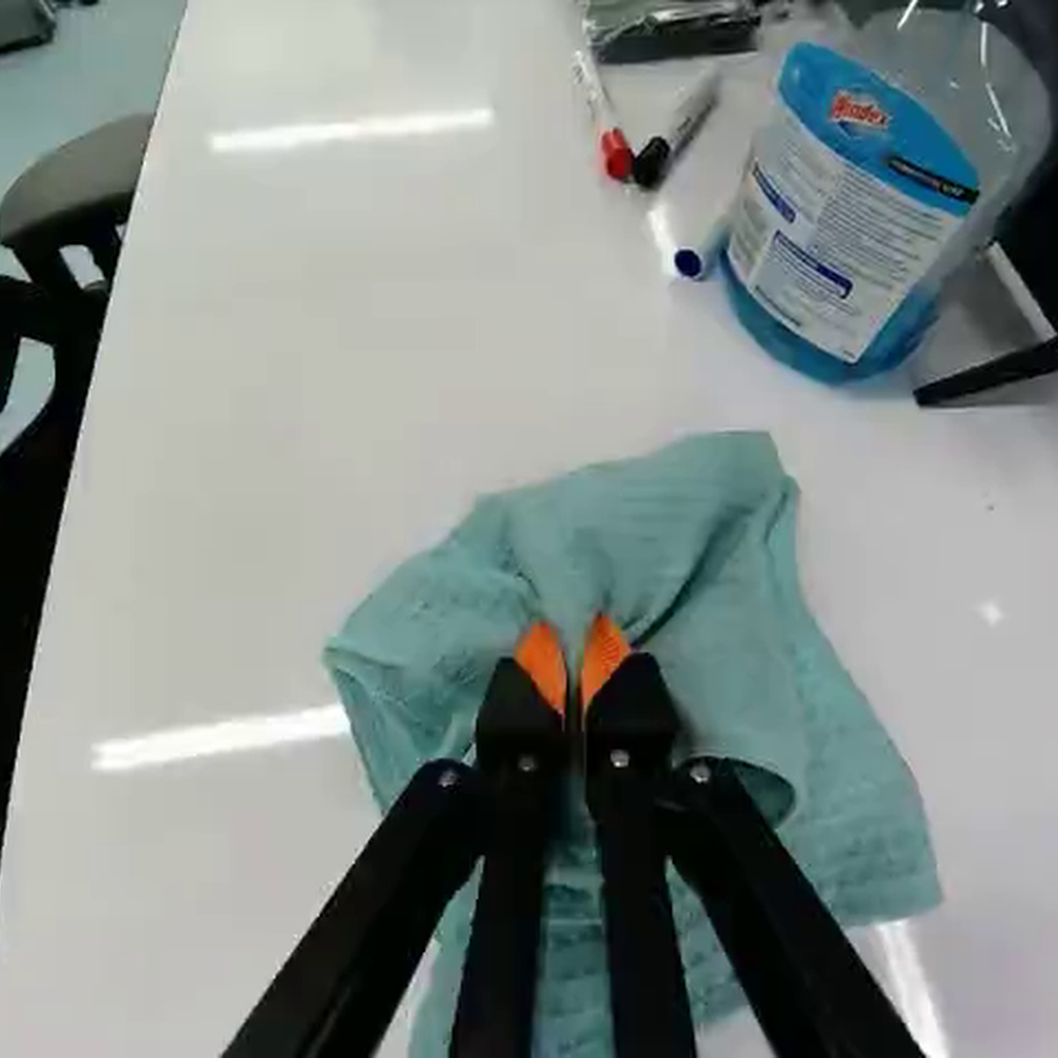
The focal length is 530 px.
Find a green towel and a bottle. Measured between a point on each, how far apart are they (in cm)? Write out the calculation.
Green towel: at (668, 541), depth ≈ 17.7 cm
Bottle: at (904, 131), depth ≈ 17.0 cm
Difference across the image ≈ 15.6 cm
Depth difference = 17.7 - 17.0 = 0.7 cm
Distance = √(difference across the image² + depth difference²) = √(15.6² + 0.7²) = 15.6 cm
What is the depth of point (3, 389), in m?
0.463
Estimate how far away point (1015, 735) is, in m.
0.198
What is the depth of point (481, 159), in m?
0.333
